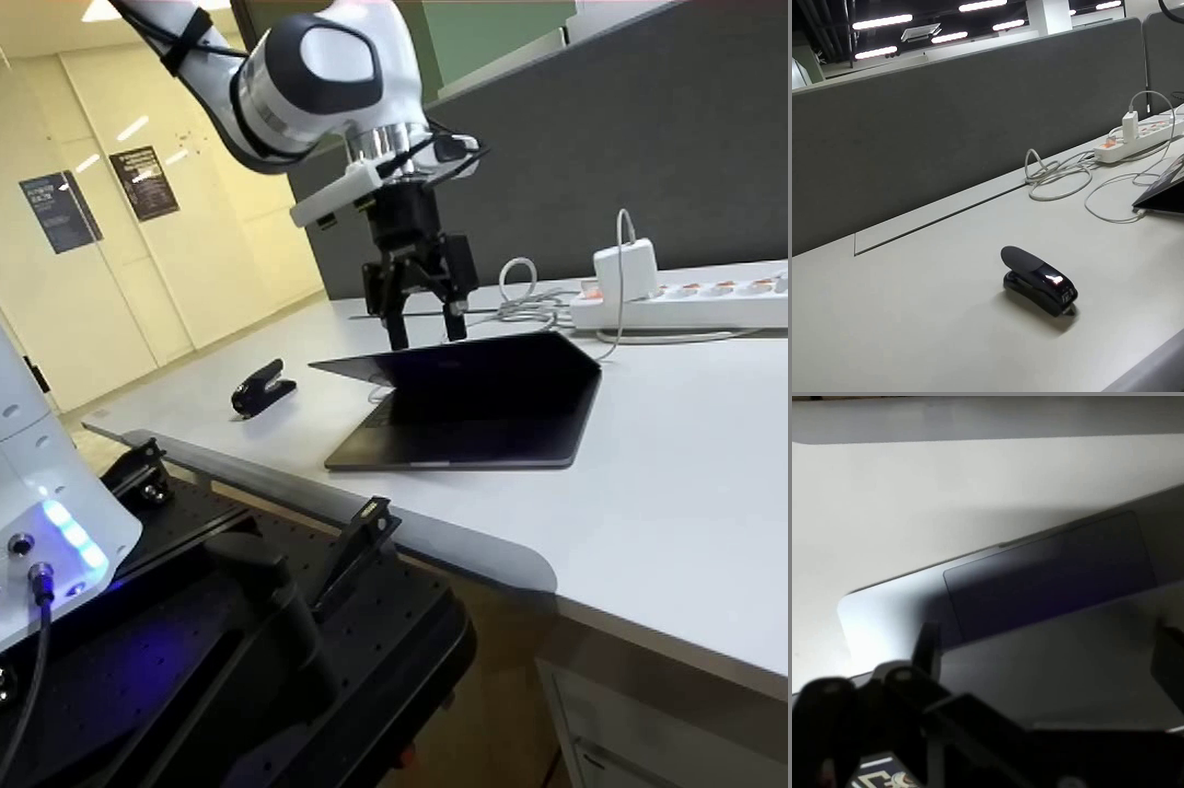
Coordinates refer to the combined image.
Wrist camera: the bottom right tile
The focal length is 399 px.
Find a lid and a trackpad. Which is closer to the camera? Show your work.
Lid: at (1060, 679), depth ≈ 17.6 cm
Trackpad: at (1054, 575), depth ≈ 28.0 cm
Depths: 17.6 < 28.0
Closer to the camera: lid
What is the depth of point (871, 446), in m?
0.29
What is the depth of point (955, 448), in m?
0.28
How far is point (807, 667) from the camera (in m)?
0.31
